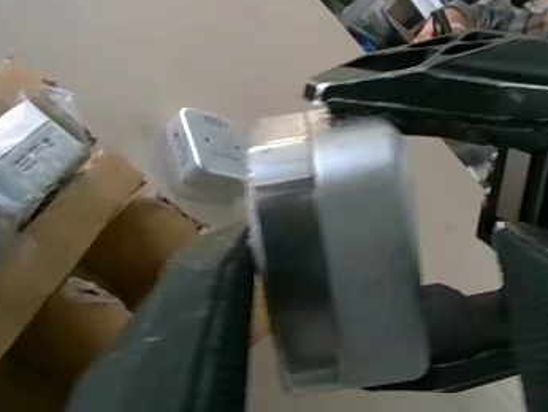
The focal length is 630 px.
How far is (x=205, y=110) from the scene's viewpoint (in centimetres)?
36.3

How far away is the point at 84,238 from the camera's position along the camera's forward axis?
195 mm

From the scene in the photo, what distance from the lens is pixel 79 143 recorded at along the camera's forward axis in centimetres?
20.4

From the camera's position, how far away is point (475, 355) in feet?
0.420

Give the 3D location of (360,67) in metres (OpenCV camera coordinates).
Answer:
(0.016, -0.025, 0.110)

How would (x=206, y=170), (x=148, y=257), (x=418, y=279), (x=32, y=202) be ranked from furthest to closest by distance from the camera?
(x=206, y=170), (x=148, y=257), (x=32, y=202), (x=418, y=279)

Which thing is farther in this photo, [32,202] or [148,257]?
[148,257]

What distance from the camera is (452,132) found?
108mm

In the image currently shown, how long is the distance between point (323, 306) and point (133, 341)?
0.032 meters

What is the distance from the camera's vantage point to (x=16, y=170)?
0.578ft

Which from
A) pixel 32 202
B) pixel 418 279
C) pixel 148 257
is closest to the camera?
pixel 418 279

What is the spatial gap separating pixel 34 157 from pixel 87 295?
4.2cm

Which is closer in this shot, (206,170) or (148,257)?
(148,257)

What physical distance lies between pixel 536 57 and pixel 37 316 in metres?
0.145

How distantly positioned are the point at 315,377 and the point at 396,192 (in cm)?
3.4

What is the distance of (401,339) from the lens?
9.7 cm

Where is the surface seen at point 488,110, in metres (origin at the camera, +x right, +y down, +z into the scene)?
(0.038, -0.017, 0.107)

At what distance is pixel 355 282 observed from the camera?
9.5cm

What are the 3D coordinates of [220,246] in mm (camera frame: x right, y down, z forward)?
(-8, 6, 96)

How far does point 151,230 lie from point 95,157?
31 millimetres

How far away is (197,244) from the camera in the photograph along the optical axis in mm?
102
